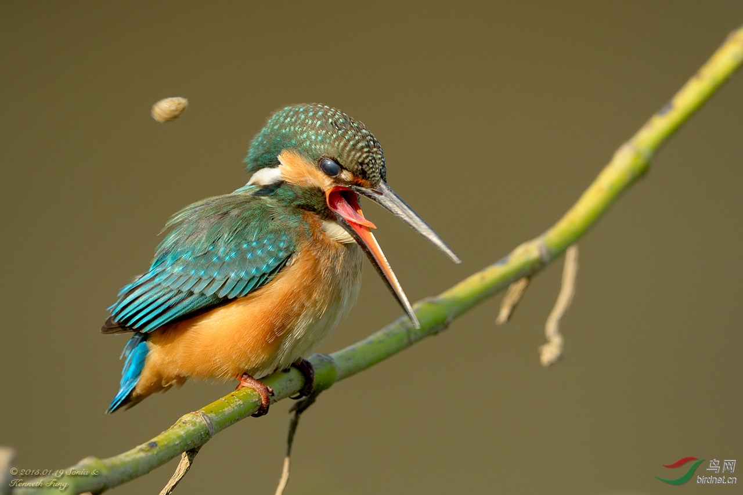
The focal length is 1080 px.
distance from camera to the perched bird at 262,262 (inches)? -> 12.6 in.
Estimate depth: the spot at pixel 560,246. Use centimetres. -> 33.6 cm.
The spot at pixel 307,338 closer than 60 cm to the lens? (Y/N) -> Y.
